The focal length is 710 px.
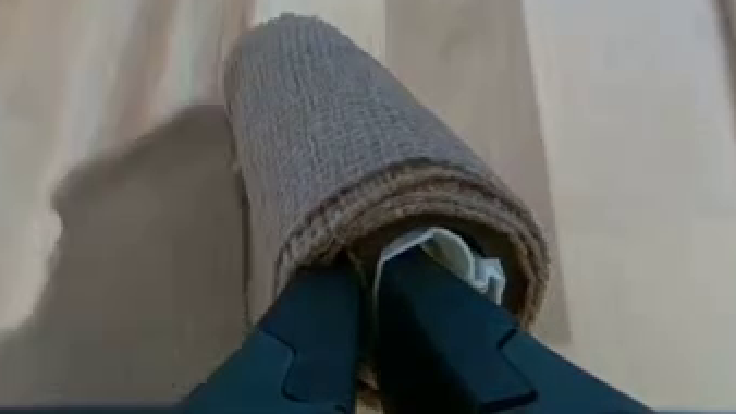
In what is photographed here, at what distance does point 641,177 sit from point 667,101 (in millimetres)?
24

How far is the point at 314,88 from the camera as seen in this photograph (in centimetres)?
13.2

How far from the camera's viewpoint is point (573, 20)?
0.701 feet

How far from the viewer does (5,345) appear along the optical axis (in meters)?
0.220

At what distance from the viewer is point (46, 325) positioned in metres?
0.218

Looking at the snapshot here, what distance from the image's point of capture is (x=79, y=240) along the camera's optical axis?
9.10 inches

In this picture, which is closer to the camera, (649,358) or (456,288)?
(456,288)

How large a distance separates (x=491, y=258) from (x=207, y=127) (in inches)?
5.90

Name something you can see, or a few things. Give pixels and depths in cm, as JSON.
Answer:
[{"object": "roll", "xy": [340, 171], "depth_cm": 10.6}]

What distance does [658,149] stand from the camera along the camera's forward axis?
18.8 cm

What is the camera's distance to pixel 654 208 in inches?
7.15

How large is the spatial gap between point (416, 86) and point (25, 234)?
0.147 metres

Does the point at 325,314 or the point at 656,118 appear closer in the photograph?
the point at 325,314

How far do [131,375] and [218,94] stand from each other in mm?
100

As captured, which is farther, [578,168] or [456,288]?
[578,168]

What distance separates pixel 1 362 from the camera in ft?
0.711

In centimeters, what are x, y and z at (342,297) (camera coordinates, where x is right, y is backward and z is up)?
(-0.3, -8.4, -1.1)

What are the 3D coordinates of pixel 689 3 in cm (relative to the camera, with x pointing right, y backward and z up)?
(8.9, -20.5, 5.7)
